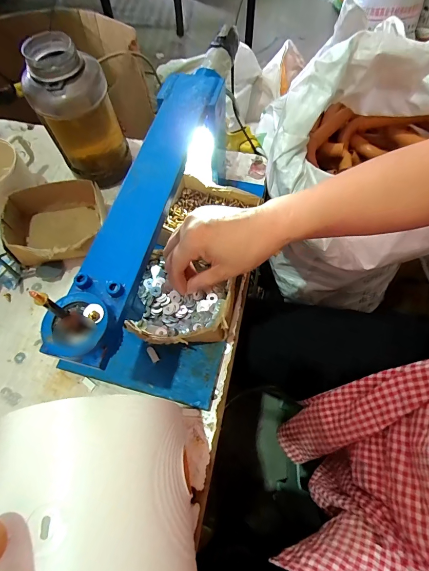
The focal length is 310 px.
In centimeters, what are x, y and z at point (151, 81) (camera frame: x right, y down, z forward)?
(-23.3, -75.1, 113.8)

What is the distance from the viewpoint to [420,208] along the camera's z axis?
323 millimetres

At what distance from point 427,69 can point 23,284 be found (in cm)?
70.9

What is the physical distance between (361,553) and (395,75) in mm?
673

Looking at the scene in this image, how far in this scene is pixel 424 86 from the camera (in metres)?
0.51

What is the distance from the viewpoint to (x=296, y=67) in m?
1.12

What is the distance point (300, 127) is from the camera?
0.47 metres

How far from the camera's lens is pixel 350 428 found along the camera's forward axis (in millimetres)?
427

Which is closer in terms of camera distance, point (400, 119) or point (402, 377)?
point (402, 377)

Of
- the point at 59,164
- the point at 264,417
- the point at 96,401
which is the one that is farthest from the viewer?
the point at 264,417

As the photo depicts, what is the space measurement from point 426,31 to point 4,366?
100.71 inches

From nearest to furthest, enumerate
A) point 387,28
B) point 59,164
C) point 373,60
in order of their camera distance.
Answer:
point 373,60 < point 59,164 < point 387,28

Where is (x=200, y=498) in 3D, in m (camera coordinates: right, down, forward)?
(-0.015, 0.231, 0.333)

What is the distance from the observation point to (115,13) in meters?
2.15

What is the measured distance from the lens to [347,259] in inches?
18.87

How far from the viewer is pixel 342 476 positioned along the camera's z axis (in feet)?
1.55

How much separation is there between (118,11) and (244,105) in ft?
6.04

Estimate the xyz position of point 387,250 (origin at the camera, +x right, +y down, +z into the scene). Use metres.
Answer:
(0.257, -0.051, 0.459)

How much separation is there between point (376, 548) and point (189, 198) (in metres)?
0.49

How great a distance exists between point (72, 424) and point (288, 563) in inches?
12.74

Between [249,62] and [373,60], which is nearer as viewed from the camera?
[373,60]

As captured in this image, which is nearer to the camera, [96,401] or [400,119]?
[96,401]

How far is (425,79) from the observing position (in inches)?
19.79
